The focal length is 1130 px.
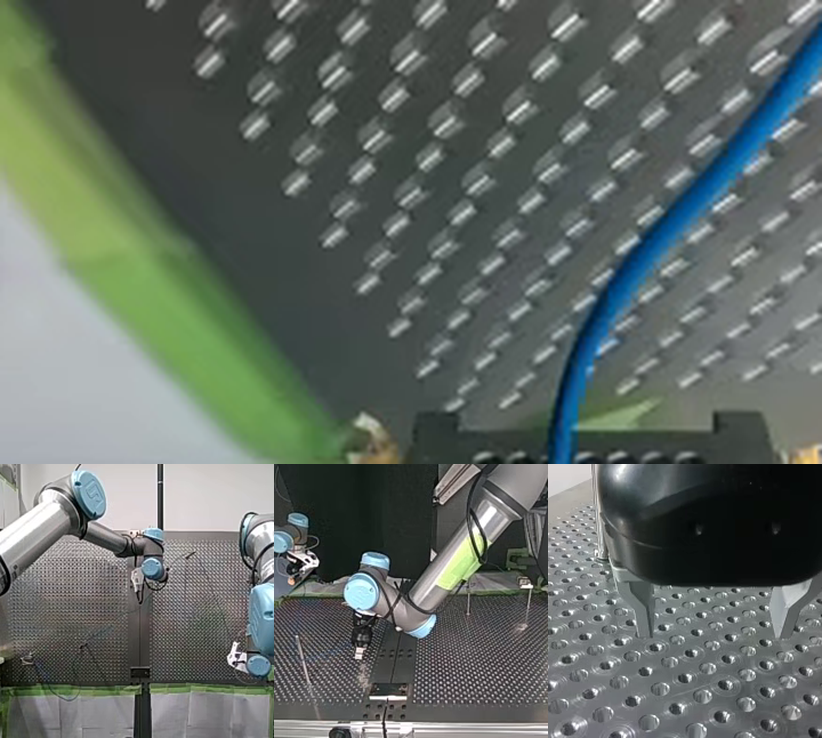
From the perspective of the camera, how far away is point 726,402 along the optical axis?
34.1 centimetres

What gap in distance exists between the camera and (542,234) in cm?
30.7

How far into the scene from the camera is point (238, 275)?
1.144 ft

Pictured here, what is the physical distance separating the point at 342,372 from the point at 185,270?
0.059 metres

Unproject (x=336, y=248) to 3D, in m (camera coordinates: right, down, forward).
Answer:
(-0.021, 0.005, 0.331)

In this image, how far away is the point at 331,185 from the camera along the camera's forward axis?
31.2 centimetres

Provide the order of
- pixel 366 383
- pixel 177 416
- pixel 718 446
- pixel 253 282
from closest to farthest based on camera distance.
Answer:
pixel 718 446
pixel 253 282
pixel 366 383
pixel 177 416

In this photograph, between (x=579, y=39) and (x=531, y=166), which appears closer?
(x=579, y=39)

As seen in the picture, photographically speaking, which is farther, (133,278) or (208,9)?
(133,278)

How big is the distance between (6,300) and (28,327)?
0.044ft

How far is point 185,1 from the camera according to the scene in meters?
0.280

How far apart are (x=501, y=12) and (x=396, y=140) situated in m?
0.050

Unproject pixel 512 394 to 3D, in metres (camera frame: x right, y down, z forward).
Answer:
(0.032, 0.053, 0.363)

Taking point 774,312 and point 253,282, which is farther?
point 253,282

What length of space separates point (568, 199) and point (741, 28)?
0.225 feet

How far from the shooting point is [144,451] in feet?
1.438

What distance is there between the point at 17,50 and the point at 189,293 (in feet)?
0.296

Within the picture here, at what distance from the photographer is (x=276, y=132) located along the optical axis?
30.4 centimetres

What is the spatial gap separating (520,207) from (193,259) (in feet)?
0.344

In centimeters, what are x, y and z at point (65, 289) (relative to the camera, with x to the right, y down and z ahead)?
(-10.6, 1.9, 37.2)

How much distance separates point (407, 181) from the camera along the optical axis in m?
0.306

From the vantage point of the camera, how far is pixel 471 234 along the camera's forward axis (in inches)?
12.34

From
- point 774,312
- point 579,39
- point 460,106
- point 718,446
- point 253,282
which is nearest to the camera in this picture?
point 718,446
